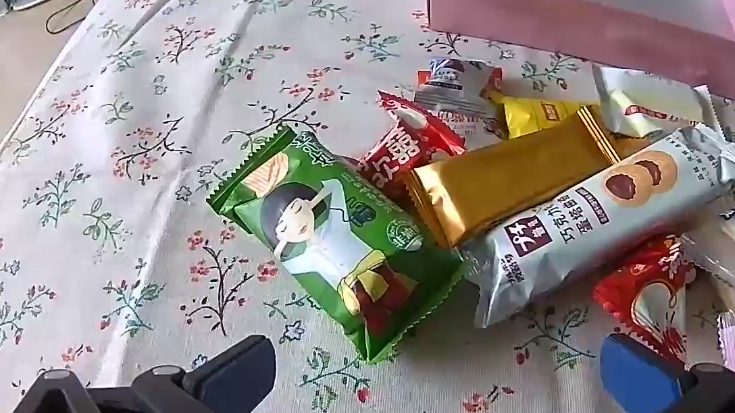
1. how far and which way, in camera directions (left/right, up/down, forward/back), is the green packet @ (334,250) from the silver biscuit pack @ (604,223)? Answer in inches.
4.2in left, 0.4in down, 0.4in back
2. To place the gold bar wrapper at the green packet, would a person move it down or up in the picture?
down
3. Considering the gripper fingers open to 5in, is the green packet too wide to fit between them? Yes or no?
no
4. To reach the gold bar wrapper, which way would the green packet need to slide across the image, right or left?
right
